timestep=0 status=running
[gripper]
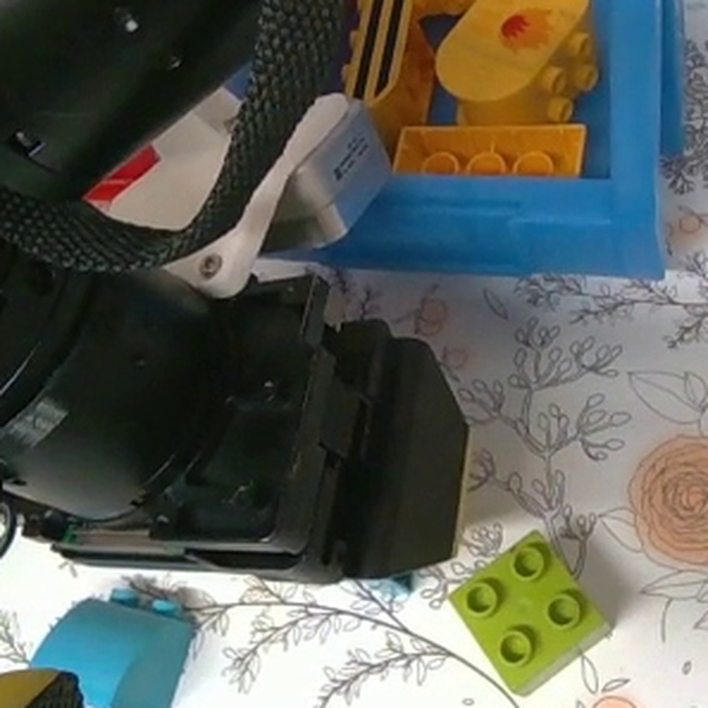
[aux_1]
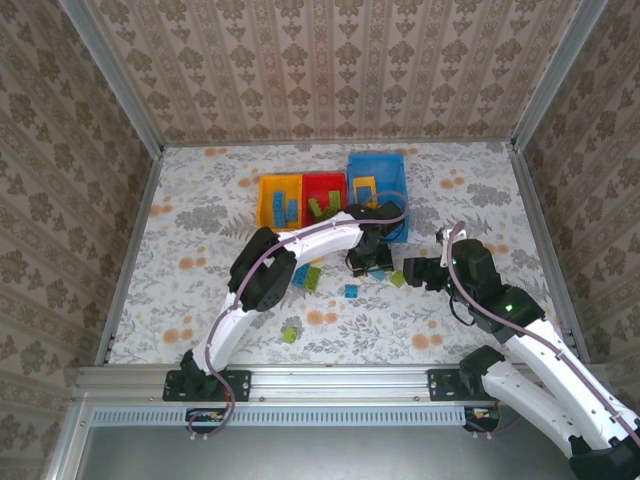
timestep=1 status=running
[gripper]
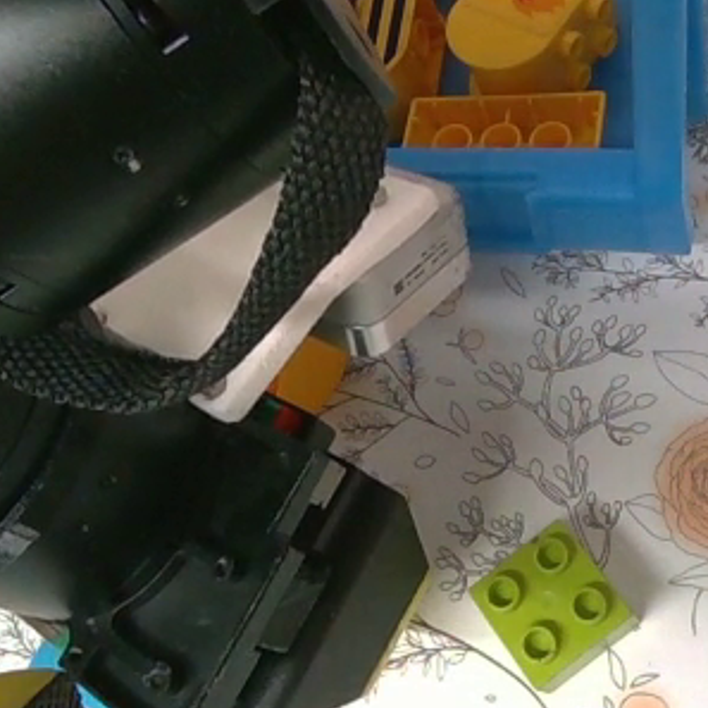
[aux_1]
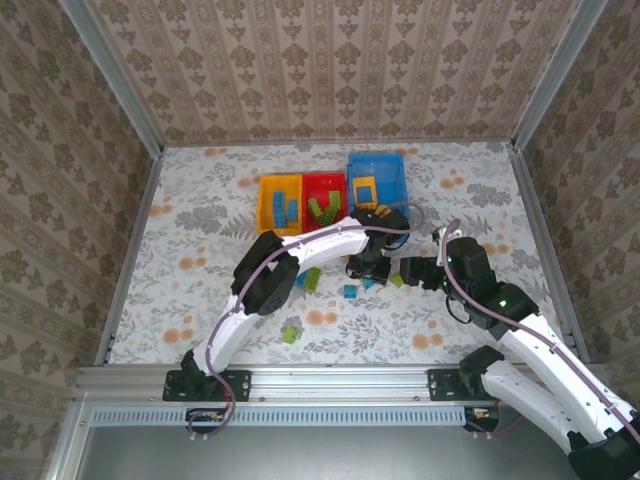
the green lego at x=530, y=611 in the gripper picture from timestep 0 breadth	3.1 centimetres
